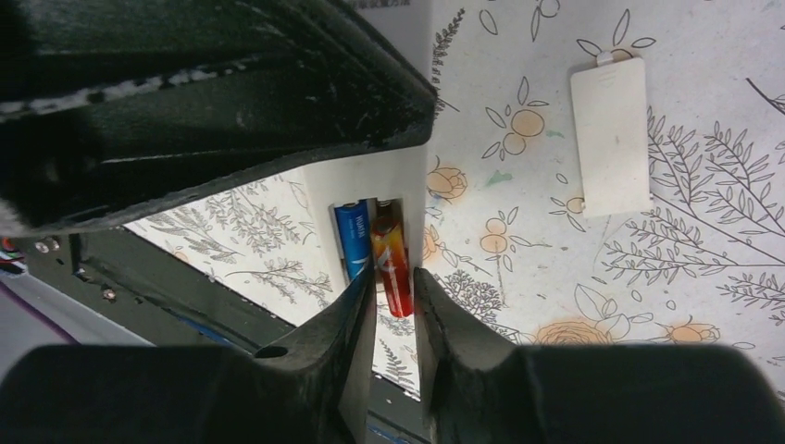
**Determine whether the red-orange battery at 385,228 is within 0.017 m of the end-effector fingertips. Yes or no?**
no

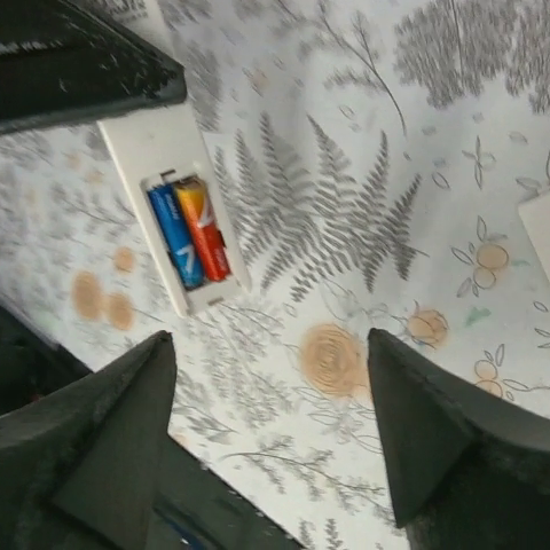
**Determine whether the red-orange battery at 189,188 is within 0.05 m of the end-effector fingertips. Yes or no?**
no

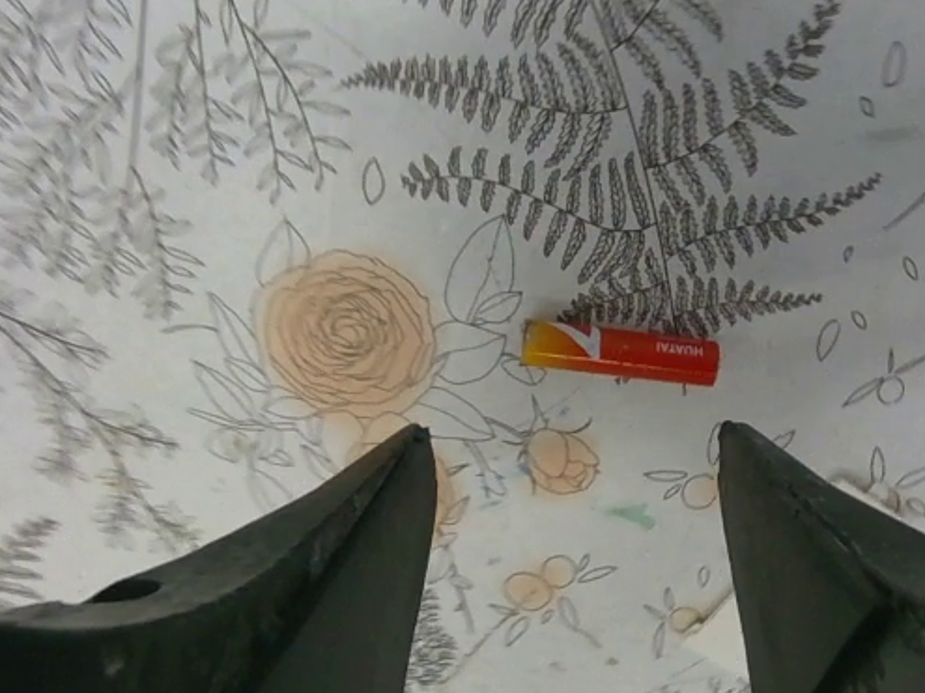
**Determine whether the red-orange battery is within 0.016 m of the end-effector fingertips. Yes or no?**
no

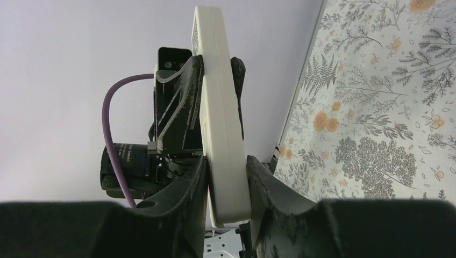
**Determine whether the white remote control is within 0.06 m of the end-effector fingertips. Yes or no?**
yes

